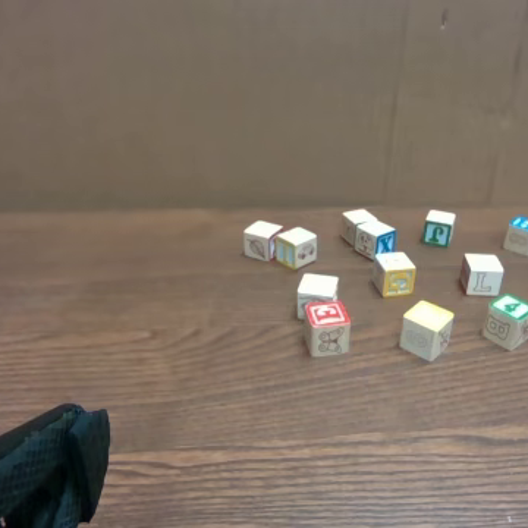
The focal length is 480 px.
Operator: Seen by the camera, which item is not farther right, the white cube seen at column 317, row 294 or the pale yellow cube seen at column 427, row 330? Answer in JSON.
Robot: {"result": "the white cube"}
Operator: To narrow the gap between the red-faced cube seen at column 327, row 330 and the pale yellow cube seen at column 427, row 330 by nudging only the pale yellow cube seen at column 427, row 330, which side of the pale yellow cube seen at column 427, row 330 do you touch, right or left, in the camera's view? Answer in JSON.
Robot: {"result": "right"}
